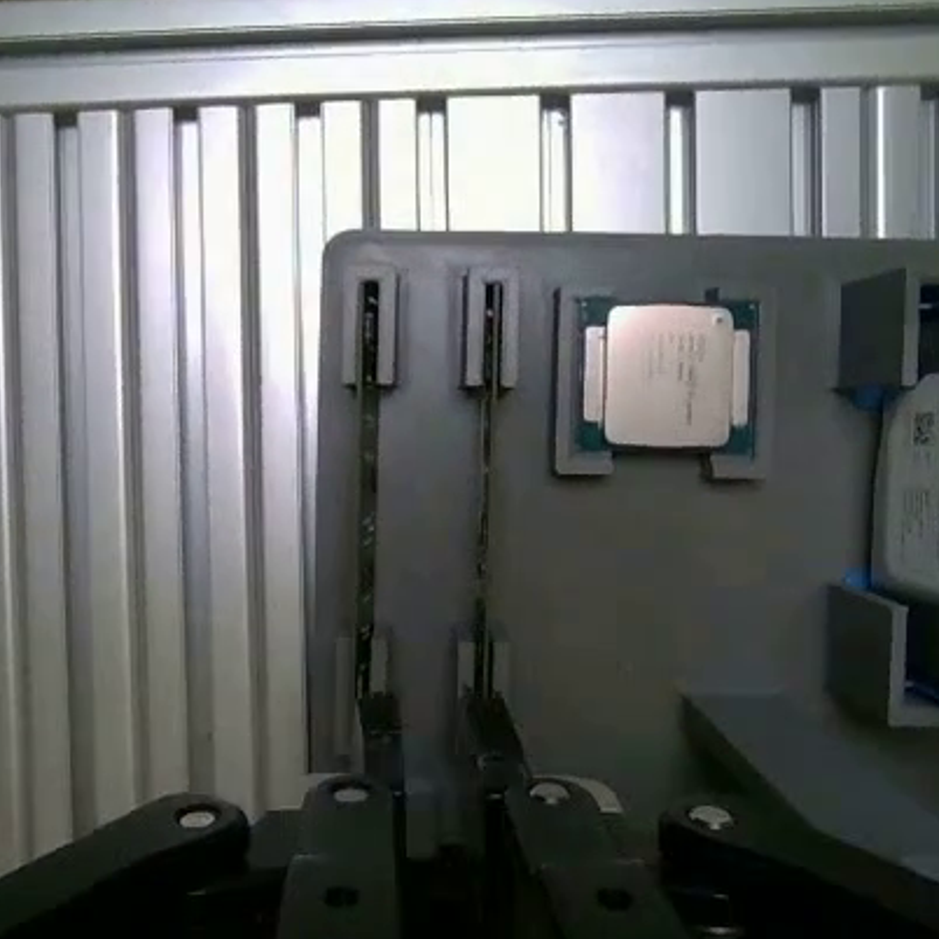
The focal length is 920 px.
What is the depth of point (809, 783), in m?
0.215
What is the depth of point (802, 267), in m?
0.283
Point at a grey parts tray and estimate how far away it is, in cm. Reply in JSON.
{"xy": [652, 578], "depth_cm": 28.7}
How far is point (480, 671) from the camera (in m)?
0.273
